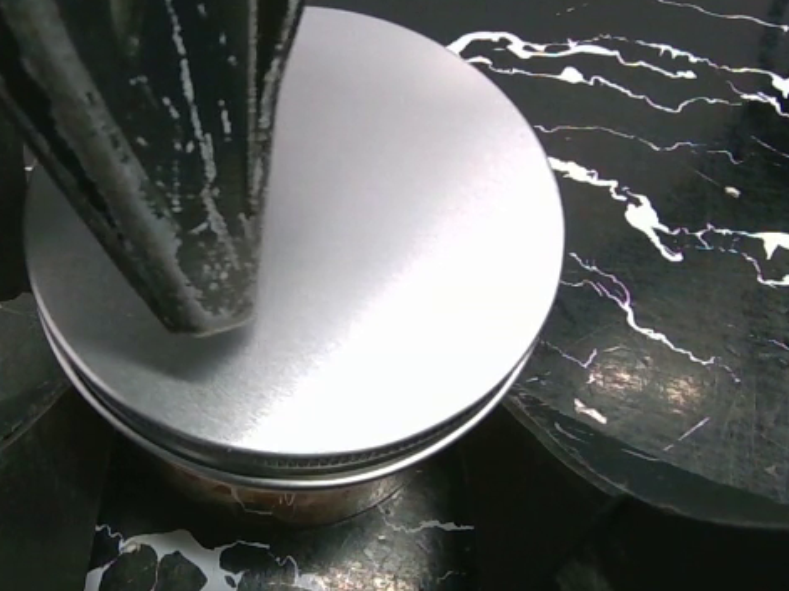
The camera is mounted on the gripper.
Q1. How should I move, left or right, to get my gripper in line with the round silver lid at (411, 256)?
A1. right

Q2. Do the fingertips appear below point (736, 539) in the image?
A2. no

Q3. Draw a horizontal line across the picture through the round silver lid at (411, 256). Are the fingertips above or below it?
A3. below

